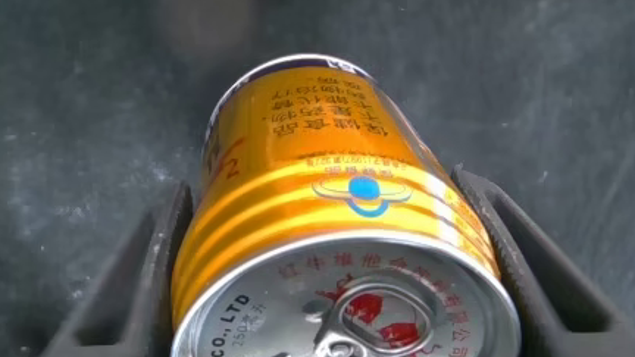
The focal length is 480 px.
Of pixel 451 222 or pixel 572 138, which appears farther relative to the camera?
pixel 572 138

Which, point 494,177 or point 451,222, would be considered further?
point 494,177

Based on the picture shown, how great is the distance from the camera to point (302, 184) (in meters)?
0.081

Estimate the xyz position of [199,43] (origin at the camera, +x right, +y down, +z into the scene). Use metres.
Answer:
(-0.041, -0.047, 0.166)

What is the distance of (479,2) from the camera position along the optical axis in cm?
24.0

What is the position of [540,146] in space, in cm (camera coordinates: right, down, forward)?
(12.8, -1.8, 28.7)

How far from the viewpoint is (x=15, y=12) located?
0.441 feet

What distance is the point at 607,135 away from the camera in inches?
12.84

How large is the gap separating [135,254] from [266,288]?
0.107 feet

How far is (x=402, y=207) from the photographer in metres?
0.079

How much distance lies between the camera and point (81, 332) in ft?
0.251

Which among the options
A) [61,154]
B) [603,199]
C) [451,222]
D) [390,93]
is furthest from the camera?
[603,199]

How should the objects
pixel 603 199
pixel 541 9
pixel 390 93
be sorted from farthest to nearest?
1. pixel 603 199
2. pixel 541 9
3. pixel 390 93

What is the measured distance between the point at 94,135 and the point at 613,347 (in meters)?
0.147

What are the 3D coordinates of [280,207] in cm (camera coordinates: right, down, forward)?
(-0.6, 0.5, 7.8)

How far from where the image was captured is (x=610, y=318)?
0.082 m

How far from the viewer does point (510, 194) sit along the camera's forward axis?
280 mm

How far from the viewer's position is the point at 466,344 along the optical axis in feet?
0.287

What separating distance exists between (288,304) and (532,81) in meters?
0.240

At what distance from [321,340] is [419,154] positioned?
0.137 ft

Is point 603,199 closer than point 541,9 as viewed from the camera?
No

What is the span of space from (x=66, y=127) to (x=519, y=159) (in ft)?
0.769

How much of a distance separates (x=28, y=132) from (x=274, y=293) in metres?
0.107
